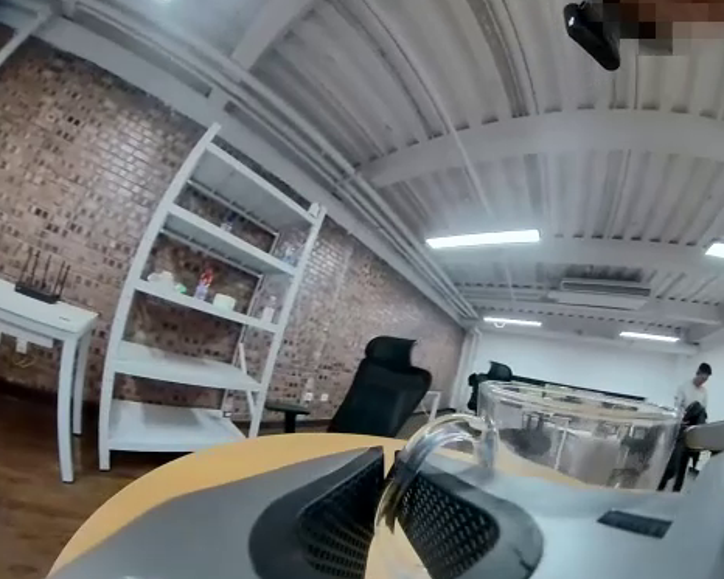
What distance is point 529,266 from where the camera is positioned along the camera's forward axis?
3.155 m

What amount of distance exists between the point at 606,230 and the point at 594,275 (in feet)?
3.777

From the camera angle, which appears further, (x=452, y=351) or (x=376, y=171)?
(x=452, y=351)

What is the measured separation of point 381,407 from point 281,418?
169.3 centimetres

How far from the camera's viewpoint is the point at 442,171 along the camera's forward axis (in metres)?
2.243

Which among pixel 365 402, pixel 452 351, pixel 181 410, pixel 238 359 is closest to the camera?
pixel 365 402

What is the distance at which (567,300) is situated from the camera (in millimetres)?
2938

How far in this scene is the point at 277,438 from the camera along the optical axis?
1.573 ft

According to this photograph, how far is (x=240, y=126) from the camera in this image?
6.024 ft

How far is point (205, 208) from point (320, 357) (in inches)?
70.42

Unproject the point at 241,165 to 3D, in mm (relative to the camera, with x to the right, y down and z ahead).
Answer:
(-717, -745, 1298)

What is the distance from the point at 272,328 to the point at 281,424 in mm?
1309

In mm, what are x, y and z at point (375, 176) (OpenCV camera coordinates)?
(110, -1118, 2253)

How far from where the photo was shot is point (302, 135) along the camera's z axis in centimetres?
192.3

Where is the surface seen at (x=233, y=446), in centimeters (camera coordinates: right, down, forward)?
(-26.5, 29.9, 38.3)

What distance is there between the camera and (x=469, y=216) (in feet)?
8.956

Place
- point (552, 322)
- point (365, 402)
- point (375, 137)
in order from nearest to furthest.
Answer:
point (365, 402) → point (375, 137) → point (552, 322)

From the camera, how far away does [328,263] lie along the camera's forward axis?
2611mm

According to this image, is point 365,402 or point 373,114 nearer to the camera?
point 365,402

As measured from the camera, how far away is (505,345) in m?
4.556

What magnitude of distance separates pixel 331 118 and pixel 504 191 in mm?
1842

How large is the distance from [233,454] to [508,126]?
2317 millimetres

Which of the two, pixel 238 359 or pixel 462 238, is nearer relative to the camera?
pixel 238 359
